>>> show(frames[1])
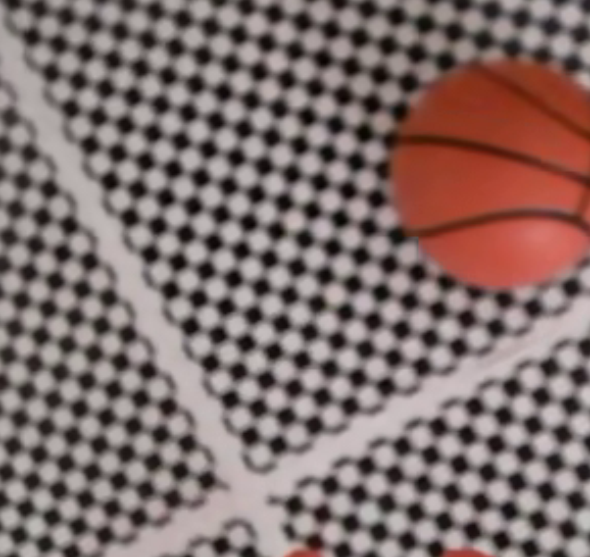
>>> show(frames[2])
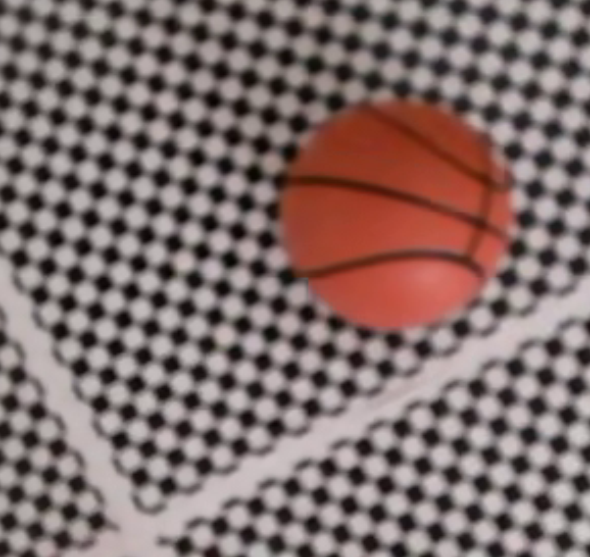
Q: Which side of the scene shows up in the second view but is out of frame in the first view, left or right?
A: right
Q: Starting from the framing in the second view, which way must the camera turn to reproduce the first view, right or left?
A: left
